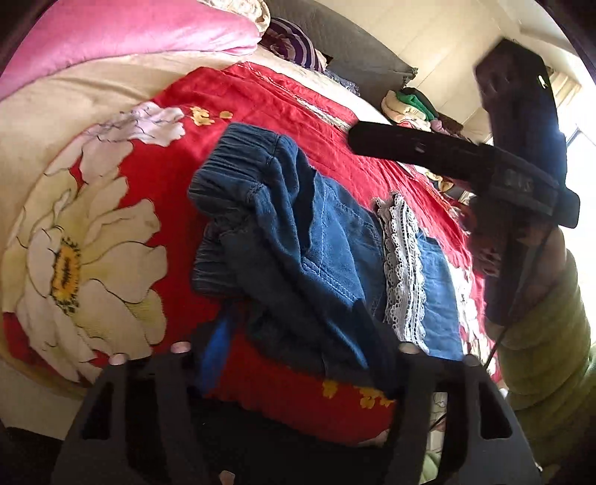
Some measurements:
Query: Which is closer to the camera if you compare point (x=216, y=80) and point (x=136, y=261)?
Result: point (x=136, y=261)
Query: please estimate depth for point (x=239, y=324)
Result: around 12.1 cm
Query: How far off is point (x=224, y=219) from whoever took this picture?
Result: around 11.4 cm
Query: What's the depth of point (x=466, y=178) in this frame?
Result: around 7.3 cm
